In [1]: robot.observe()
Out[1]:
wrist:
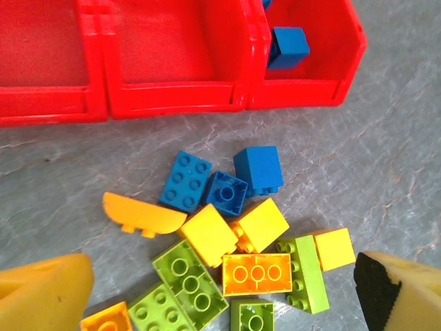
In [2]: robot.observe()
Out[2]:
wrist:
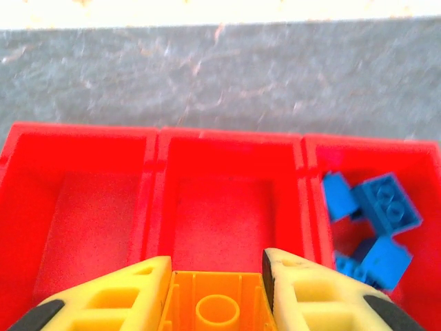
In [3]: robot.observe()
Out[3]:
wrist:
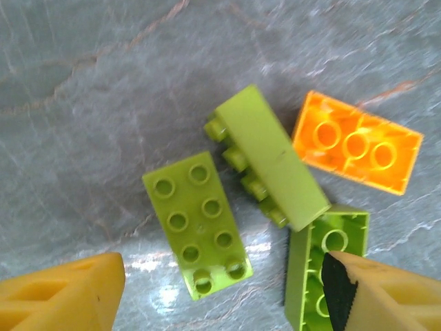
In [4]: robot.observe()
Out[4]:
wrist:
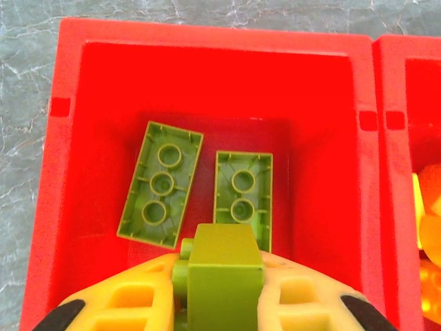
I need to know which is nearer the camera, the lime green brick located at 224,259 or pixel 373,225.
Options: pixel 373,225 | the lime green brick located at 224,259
the lime green brick located at 224,259
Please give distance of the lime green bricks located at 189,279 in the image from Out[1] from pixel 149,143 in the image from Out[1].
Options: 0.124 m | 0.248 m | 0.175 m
0.124 m
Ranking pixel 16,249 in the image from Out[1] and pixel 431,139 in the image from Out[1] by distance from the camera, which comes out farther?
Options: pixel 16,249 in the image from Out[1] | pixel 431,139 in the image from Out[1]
pixel 431,139 in the image from Out[1]
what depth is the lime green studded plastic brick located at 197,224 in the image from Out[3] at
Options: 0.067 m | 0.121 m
0.121 m
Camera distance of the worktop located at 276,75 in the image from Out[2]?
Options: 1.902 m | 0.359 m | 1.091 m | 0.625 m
0.359 m
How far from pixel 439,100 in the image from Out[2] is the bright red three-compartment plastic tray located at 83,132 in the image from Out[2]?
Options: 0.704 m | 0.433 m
0.433 m
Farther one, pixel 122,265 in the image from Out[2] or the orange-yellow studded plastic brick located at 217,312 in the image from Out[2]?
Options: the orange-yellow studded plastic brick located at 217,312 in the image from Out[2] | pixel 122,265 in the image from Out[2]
pixel 122,265 in the image from Out[2]
